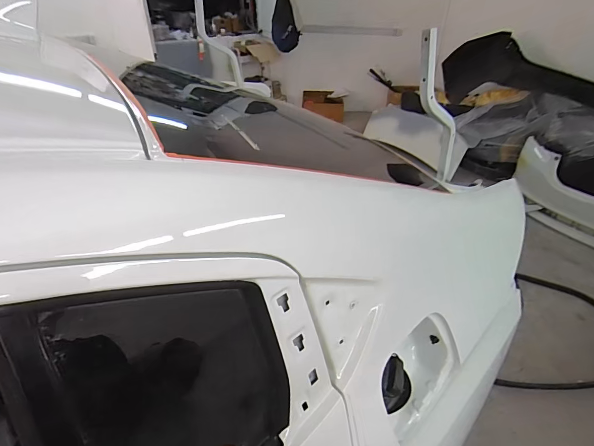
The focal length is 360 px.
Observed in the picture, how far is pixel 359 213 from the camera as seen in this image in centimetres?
101.9

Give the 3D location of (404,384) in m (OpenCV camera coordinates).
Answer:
(0.187, 0.277, 0.612)

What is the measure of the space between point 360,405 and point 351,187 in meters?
0.64

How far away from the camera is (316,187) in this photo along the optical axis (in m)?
1.06

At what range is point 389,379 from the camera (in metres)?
0.57

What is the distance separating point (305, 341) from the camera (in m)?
0.44

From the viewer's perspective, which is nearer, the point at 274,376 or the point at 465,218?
the point at 274,376

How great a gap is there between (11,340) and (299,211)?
84.8 centimetres

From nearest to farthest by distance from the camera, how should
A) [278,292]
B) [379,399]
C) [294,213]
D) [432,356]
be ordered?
[278,292]
[379,399]
[432,356]
[294,213]

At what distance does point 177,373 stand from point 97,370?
0.20 m

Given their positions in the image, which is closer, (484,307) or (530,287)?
(484,307)

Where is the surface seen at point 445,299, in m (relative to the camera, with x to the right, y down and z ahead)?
(0.359, 0.183, 0.849)

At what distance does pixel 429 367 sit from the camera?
0.65 meters

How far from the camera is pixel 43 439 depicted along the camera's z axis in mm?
284

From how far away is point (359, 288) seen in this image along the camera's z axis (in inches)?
19.80

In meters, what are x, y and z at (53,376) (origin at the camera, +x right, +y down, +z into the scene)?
(-0.186, 0.118, 0.283)

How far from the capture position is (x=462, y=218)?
0.84m

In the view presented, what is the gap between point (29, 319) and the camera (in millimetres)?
275

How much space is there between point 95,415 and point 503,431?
1.78 m

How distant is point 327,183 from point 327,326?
2.053 feet

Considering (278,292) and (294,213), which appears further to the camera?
(294,213)

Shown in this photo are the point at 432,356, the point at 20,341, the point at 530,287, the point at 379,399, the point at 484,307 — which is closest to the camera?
the point at 20,341

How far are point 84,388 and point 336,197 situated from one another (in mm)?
814
